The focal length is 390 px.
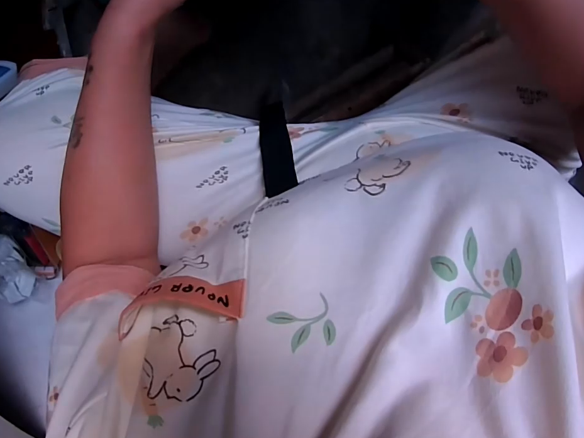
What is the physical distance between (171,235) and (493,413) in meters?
0.324

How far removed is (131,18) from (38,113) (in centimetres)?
13.7

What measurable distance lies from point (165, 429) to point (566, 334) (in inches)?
7.57

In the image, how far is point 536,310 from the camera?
0.140 metres

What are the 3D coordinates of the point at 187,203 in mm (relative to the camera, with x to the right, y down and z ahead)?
(-102, -15, 369)

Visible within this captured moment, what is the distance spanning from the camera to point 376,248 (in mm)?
200

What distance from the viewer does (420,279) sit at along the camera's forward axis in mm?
181

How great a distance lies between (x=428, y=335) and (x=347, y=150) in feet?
0.668

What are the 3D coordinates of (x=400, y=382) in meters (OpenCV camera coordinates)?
(0.051, 0.074, 0.161)

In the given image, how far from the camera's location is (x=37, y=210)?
1.019ft

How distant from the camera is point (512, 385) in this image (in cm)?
13.6

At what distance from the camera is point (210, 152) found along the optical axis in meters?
0.364

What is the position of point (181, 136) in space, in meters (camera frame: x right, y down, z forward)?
(-0.106, -0.080, 0.359)

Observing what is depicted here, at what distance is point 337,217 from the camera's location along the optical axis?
0.709 feet

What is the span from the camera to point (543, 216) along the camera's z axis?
0.506 feet

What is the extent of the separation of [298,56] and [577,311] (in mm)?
674

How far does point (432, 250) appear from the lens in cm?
18.3
